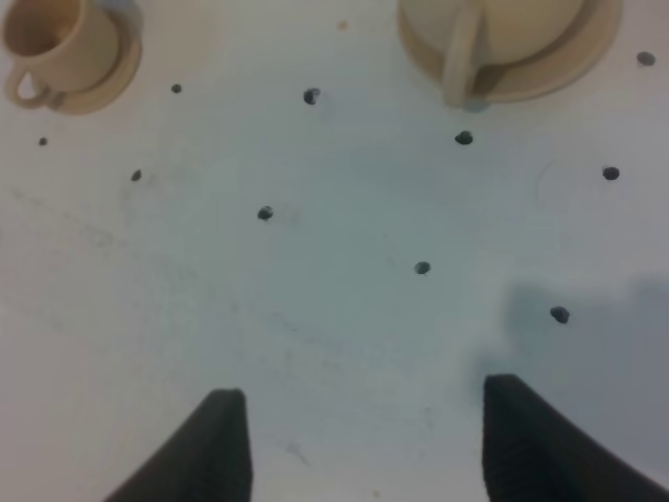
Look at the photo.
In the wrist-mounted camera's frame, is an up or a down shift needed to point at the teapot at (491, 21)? Should be up.
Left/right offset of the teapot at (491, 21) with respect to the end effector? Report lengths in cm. Something like 7.0cm to the right.
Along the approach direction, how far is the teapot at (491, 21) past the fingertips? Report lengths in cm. Around 19.3cm to go.
